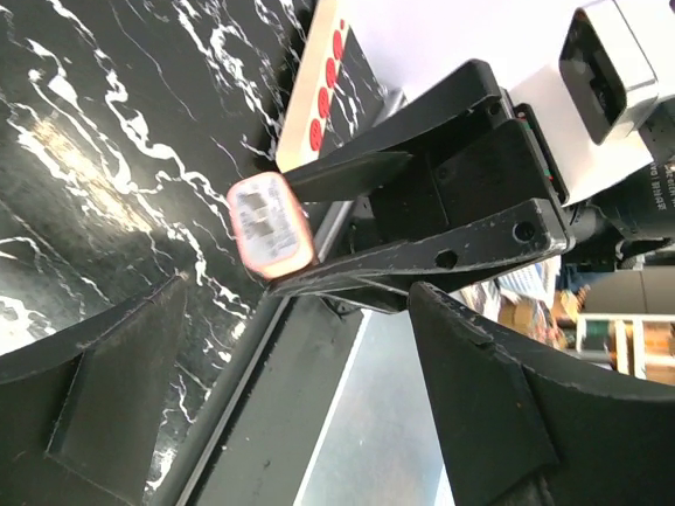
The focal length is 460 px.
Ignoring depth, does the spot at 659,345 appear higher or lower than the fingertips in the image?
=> lower
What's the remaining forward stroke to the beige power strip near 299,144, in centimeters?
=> 28.8
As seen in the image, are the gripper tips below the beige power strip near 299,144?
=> yes
